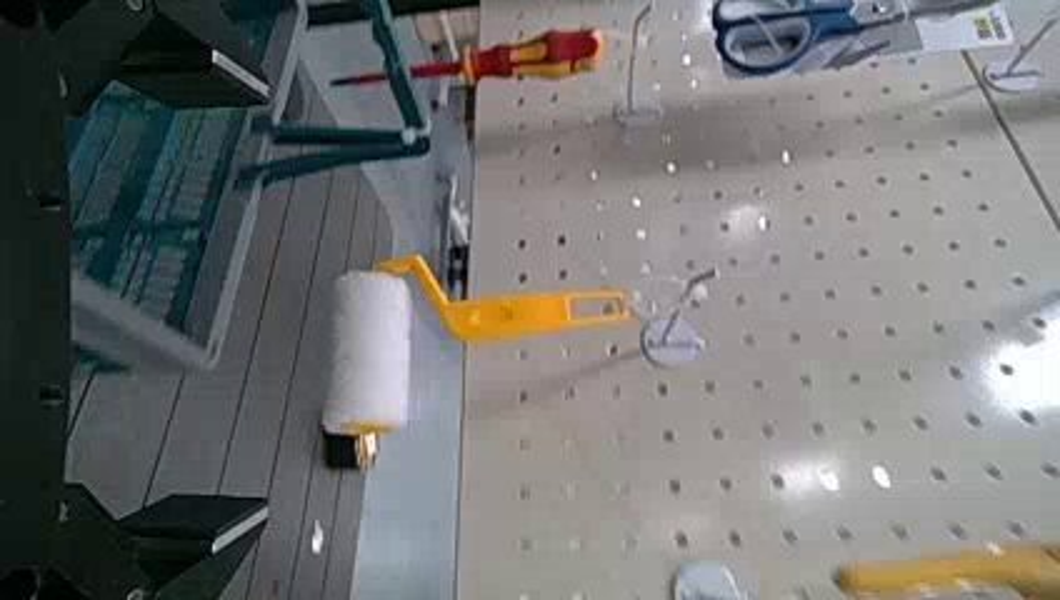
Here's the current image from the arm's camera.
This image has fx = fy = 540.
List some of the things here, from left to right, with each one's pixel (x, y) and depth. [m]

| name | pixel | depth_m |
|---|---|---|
| yellow tool handle | [513, 316] | 0.279 |
| red yellow screwdriver | [553, 53] | 0.374 |
| white pegboard hook | [628, 113] | 0.442 |
| white pegboard hook | [668, 341] | 0.349 |
| white pegboard hook | [1018, 73] | 0.410 |
| yellow tool handle | [1023, 568] | 0.211 |

